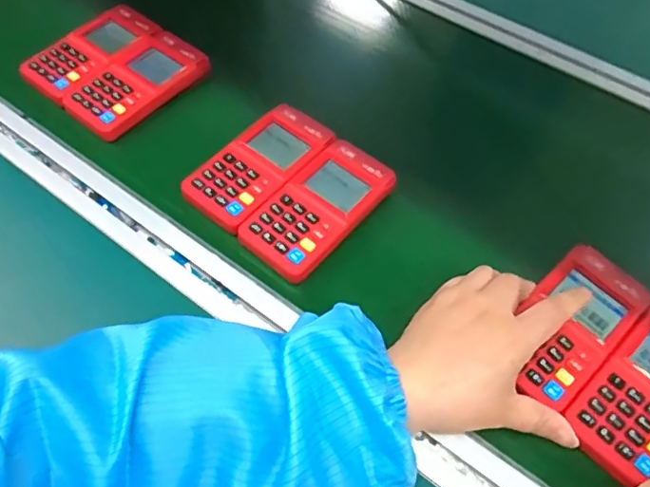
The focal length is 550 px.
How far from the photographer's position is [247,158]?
497mm

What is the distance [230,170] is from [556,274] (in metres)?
0.29

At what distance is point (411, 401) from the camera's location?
343mm

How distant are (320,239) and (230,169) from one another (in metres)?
0.11

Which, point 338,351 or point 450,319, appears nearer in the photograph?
point 338,351

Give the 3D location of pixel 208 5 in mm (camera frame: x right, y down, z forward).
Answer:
(-205, -420, 970)

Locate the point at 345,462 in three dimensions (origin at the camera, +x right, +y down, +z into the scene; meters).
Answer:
(0.012, 0.130, 0.326)

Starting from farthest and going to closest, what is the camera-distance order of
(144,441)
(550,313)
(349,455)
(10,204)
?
(10,204) → (550,313) → (349,455) → (144,441)

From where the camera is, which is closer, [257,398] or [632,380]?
[257,398]

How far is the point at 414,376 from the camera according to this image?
35.0cm

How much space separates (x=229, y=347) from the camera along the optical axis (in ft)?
1.13

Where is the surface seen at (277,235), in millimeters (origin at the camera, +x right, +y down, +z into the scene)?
(-39, -6, 451)

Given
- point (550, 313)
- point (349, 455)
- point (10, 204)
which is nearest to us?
point (349, 455)

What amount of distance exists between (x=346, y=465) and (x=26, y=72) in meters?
0.50

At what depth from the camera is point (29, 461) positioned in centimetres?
27.2

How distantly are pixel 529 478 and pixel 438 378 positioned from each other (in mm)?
104

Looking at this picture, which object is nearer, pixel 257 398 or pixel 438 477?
pixel 257 398

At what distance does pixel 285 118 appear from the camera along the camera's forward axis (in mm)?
523

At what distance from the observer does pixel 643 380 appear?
39.2 centimetres

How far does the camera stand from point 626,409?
1.244 feet

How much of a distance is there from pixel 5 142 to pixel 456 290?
45.3 centimetres

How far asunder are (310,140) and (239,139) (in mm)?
65

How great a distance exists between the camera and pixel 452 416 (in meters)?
0.35
